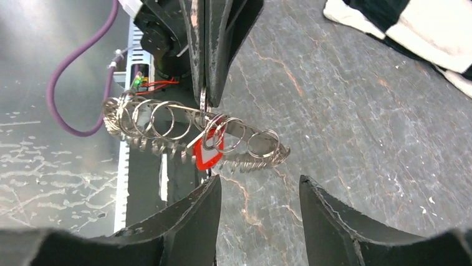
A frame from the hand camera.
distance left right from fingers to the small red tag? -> 3.2 cm left.
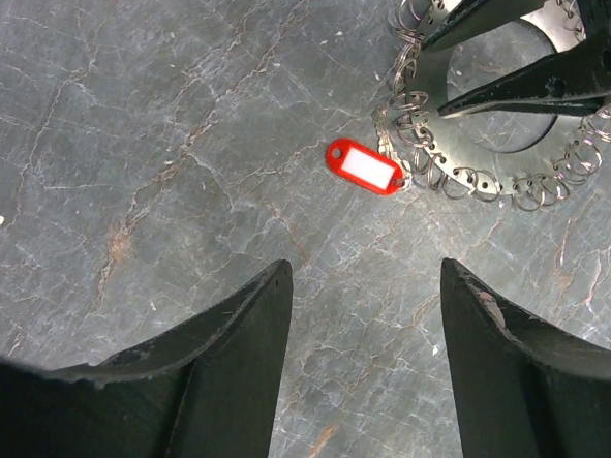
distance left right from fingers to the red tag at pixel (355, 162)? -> 0.6 cm left.
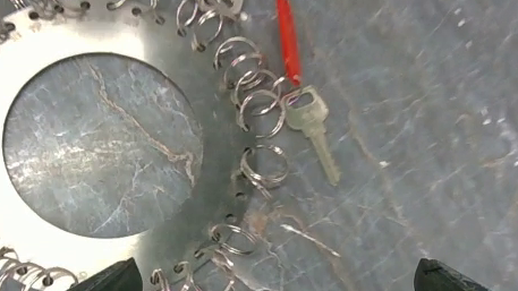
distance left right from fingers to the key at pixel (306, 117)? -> 1.4 cm right.
